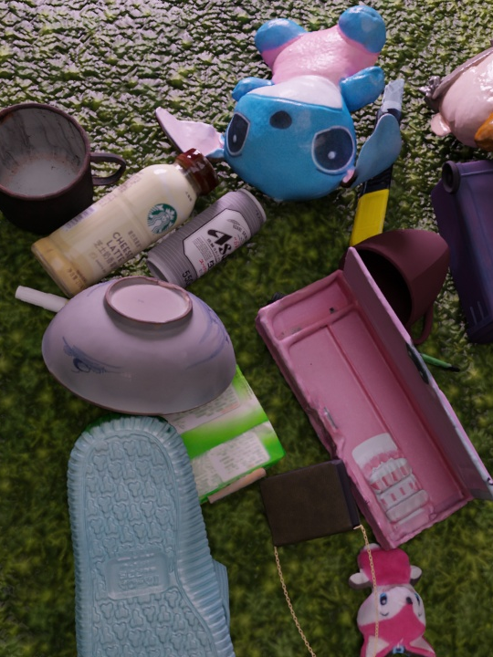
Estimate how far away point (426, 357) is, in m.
0.757
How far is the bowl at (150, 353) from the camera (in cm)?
65.6
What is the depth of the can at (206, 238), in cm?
73.5
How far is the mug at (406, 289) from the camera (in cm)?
76.1
